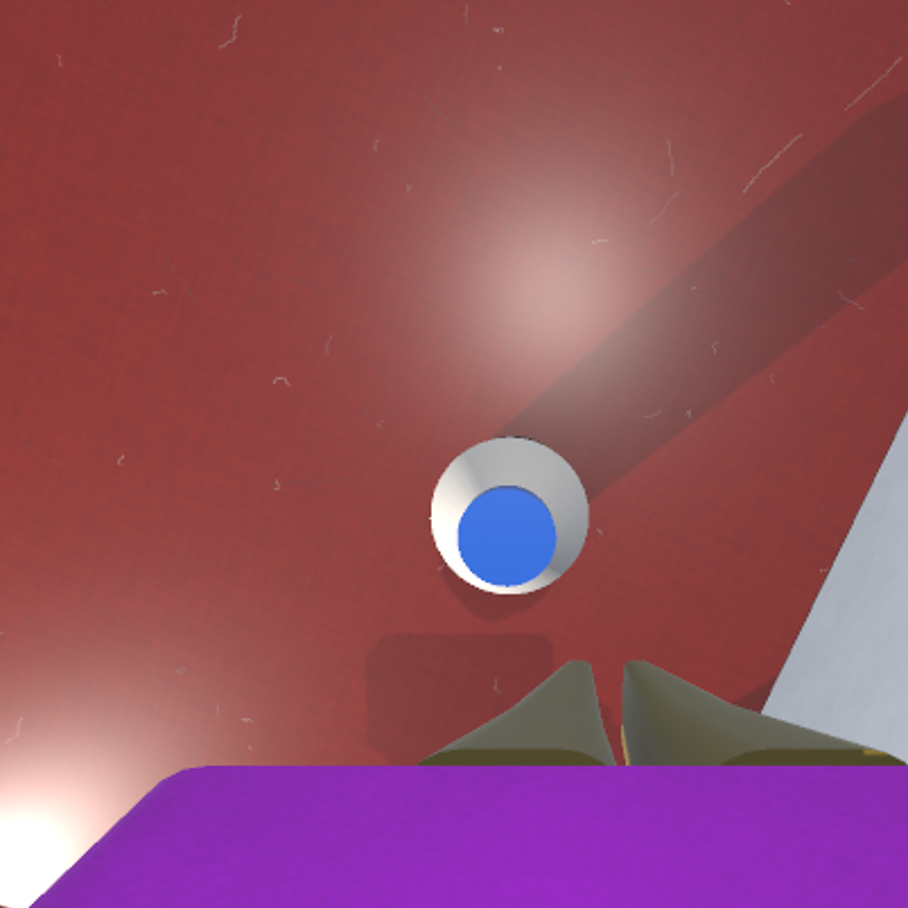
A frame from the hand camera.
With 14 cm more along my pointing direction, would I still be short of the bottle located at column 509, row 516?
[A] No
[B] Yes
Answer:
A
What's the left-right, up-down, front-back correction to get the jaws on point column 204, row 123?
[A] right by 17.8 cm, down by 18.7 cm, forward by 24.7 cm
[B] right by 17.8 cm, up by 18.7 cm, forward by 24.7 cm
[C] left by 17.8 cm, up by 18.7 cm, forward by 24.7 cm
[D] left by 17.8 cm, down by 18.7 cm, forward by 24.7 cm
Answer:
C
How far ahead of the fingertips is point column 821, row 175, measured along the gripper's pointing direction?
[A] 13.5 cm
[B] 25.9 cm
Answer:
B
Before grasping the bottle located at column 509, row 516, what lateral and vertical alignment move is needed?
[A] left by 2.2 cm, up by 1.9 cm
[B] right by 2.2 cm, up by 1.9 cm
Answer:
A
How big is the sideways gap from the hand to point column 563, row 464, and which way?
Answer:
left by 0.5 cm
